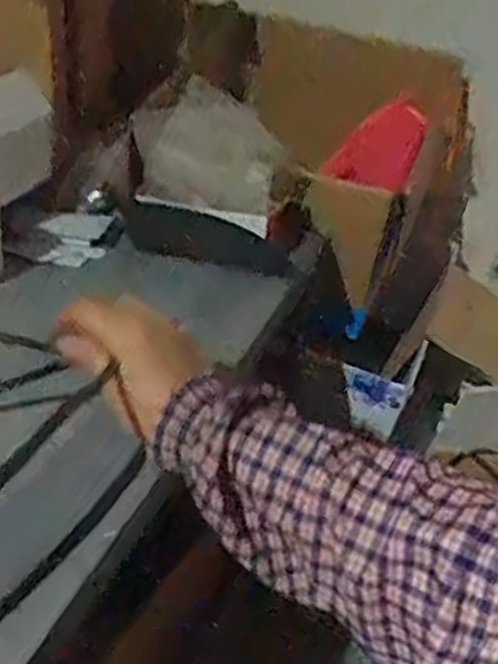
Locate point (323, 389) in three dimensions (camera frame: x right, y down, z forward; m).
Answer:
(0.124, 0.100, 1.256)

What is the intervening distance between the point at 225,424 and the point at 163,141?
0.60m

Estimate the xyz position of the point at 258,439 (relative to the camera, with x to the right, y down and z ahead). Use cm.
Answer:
(0.6, 6.5, 43.8)

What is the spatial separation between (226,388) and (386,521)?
5.46 inches

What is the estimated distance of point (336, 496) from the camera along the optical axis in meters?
0.40

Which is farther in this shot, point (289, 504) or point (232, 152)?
point (232, 152)

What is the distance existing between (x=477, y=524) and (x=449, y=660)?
70mm

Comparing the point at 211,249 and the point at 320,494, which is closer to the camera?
the point at 320,494

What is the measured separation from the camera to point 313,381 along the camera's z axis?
4.082ft

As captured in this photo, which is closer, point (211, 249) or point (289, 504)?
point (289, 504)

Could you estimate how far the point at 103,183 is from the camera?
99.4cm

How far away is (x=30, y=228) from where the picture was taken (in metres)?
0.92

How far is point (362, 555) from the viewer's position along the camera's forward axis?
39.3cm

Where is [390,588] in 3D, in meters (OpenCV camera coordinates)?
(0.077, 0.139, 0.387)

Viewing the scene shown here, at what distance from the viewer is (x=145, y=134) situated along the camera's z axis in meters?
0.96

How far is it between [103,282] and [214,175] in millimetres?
192

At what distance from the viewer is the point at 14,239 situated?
912 millimetres

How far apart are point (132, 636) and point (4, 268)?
0.55 metres

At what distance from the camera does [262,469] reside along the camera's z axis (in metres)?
0.43

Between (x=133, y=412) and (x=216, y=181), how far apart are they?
0.53m

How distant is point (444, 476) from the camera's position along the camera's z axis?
40.8cm
